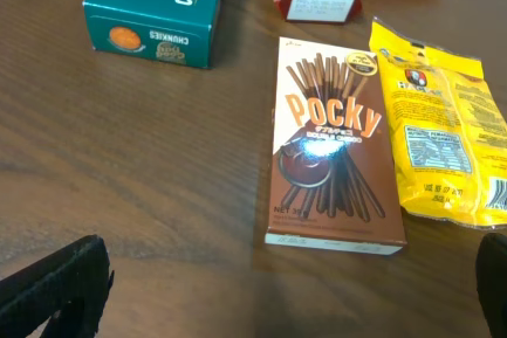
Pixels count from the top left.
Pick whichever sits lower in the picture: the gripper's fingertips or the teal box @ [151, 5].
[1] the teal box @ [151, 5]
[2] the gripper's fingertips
2
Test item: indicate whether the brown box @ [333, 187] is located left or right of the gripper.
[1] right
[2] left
1
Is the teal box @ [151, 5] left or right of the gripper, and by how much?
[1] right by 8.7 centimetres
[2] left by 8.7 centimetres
2
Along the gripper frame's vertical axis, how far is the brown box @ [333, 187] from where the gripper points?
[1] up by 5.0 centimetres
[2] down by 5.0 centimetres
2
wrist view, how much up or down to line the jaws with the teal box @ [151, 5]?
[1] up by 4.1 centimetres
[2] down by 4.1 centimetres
1
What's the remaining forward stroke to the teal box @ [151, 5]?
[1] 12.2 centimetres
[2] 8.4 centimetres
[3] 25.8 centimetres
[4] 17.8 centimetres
4
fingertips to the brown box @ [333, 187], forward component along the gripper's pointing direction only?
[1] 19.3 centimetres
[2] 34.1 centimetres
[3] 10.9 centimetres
3
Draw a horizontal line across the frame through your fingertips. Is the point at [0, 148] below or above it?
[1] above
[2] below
1
